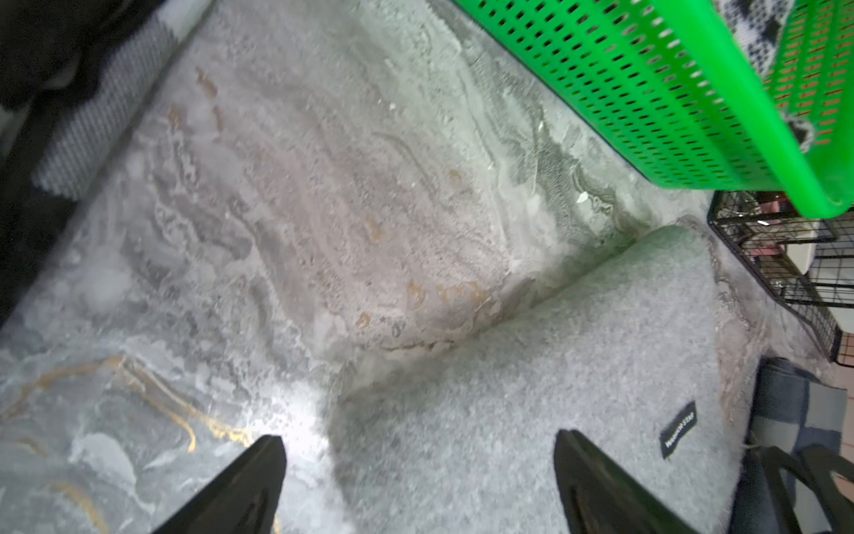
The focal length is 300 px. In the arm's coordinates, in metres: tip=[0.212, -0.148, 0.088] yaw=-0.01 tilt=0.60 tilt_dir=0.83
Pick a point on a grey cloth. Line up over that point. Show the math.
Grey cloth: pixel (443, 436)
Where the gripper would land: (362, 364)
Gap right in the picture: about 0.026 m
Gap up in the picture: about -0.023 m
Picture right, in the arm's axes = (cos(yaw), sin(yaw)) = (cos(-0.01), sin(-0.01)) = (1.000, -0.010)
Picture up, in the arm's axes = (-sin(yaw), cos(yaw)) = (0.010, 1.000)
Move = gap right * picture right + gap up * picture up = 0.026 * (1.000, -0.010) + (-0.023) * (0.010, 1.000) = (0.026, -0.023) m
Goal = tip + move = (0.212, -0.148) + (0.026, -0.023) = (0.238, -0.171) m
Length of the move = sqrt(0.026^2 + (-0.023)^2) = 0.035 m
Lined up already (within 0.02 m)? 0.035 >= 0.02, so no
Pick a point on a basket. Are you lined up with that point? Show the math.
Basket: pixel (645, 63)
Where the gripper would land: (362, 364)
Gap right in the picture: about 0.129 m
Gap up in the picture: about 0.146 m
Picture right, in the arm's axes = (cos(yaw), sin(yaw)) = (cos(-0.01), sin(-0.01)) = (1.000, -0.010)
Picture up, in the arm's axes = (-sin(yaw), cos(yaw)) = (0.010, 1.000)
Move = gap right * picture right + gap up * picture up = 0.129 * (1.000, -0.010) + 0.146 * (0.010, 1.000) = (0.130, 0.145) m
Goal = tip + move = (0.212, -0.148) + (0.130, 0.145) = (0.342, -0.003) m
Length of the move = sqrt(0.130^2 + 0.145^2) = 0.195 m
Lined up (within 0.02 m)? 0.195 >= 0.02, so no
